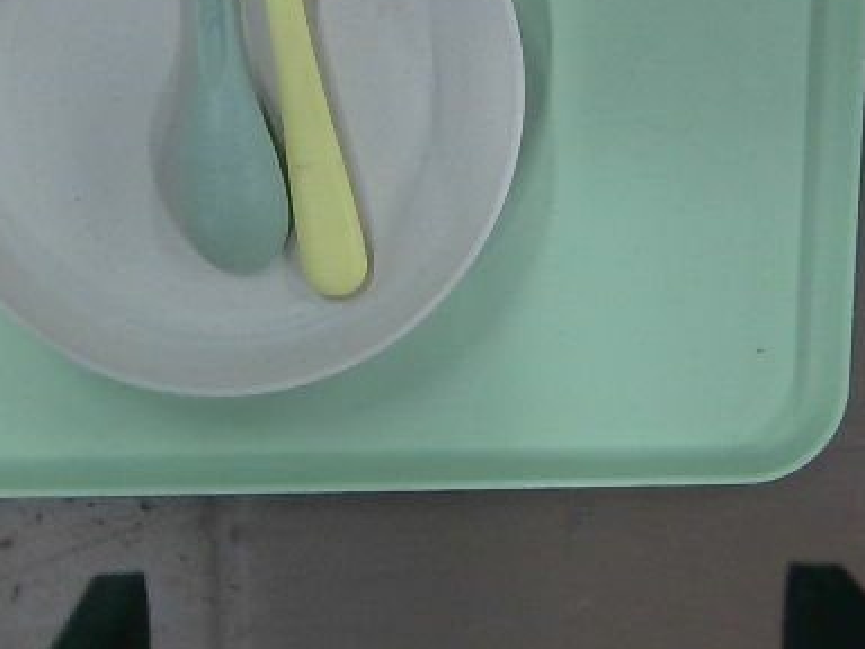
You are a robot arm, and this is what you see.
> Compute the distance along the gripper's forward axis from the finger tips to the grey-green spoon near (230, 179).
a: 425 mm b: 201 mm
b
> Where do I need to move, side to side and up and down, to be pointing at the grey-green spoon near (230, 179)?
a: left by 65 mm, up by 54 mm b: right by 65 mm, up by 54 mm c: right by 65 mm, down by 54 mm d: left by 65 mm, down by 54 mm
a
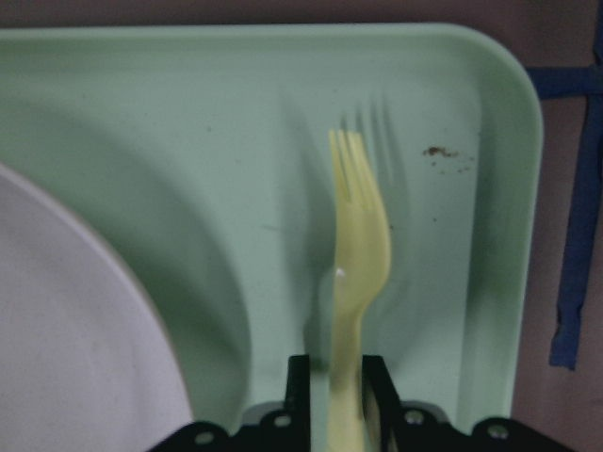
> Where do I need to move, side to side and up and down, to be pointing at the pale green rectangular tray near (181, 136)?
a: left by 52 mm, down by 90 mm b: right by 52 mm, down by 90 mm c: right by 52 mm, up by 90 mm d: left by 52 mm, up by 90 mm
d
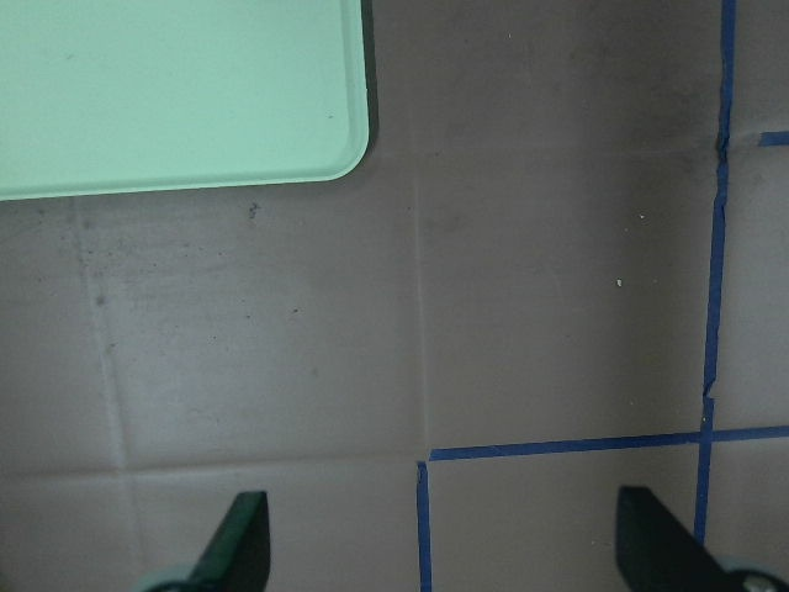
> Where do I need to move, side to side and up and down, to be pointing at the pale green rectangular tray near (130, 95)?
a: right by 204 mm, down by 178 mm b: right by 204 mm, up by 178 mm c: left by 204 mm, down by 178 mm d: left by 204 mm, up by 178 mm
d
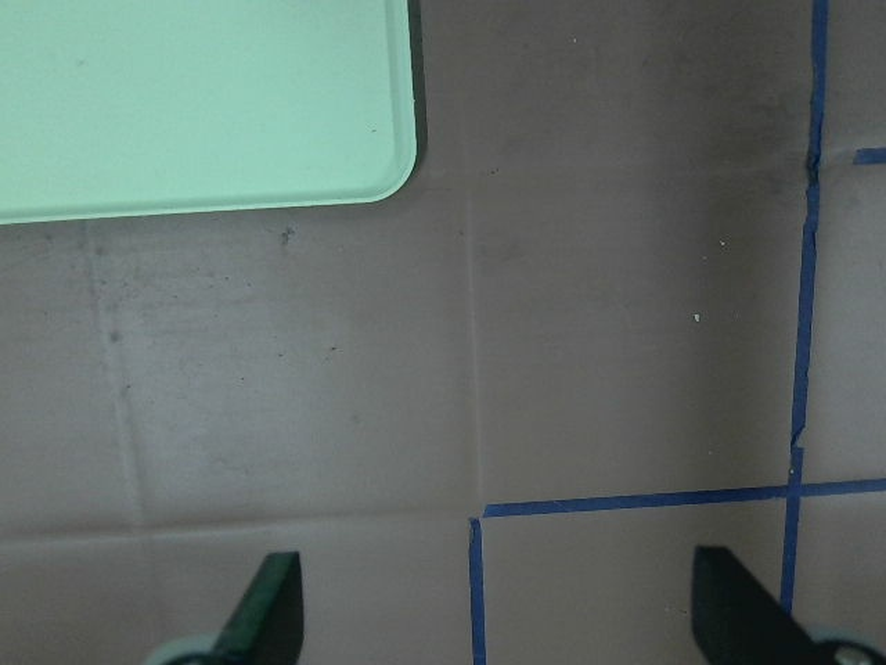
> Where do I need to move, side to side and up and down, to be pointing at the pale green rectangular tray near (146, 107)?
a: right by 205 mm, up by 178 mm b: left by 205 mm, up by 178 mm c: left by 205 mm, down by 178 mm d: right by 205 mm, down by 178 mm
b
